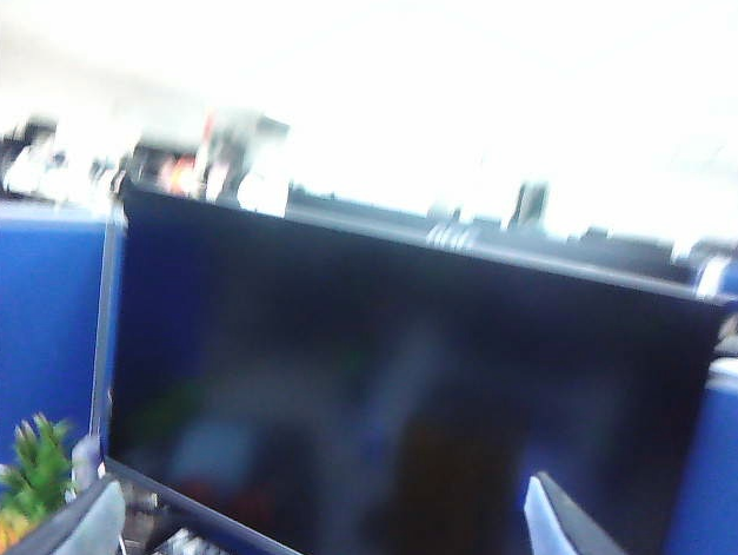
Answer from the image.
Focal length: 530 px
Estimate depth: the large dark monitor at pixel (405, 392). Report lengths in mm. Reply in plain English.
Roughly 509 mm from the viewpoint.
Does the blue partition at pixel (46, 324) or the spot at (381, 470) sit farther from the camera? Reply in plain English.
The blue partition at pixel (46, 324) sits farther back.
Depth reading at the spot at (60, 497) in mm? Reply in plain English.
It's about 675 mm away.
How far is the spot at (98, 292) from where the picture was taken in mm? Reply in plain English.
Its depth is about 827 mm.
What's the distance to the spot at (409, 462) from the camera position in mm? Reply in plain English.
That's 515 mm.
